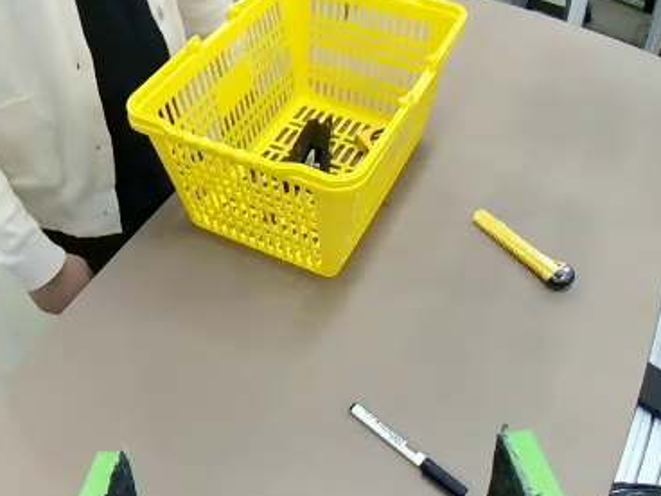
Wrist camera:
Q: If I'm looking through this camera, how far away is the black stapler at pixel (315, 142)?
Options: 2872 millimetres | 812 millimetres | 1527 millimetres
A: 812 millimetres
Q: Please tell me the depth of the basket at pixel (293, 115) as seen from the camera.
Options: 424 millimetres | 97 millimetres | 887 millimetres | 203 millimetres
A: 887 millimetres
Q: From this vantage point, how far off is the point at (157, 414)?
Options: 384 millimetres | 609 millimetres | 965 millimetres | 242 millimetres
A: 609 millimetres
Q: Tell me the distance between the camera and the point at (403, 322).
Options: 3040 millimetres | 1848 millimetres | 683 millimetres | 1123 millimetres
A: 683 millimetres
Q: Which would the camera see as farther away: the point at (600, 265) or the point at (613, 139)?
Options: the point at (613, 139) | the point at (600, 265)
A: the point at (613, 139)
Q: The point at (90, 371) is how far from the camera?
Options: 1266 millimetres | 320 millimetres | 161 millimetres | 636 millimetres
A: 636 millimetres
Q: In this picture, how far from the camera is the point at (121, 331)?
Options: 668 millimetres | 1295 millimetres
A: 668 millimetres
